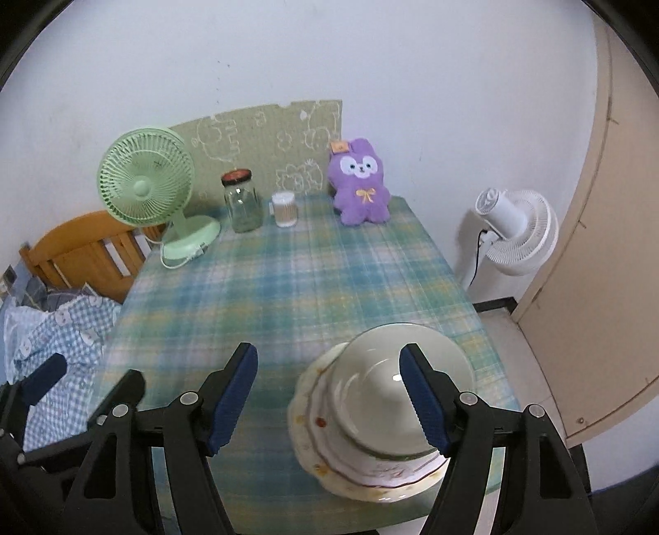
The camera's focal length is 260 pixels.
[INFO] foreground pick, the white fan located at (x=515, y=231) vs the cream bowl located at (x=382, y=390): cream bowl
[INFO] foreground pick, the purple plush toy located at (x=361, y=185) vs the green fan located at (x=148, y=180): green fan
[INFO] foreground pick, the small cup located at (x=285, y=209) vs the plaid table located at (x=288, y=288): plaid table
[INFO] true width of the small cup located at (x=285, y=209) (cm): 6
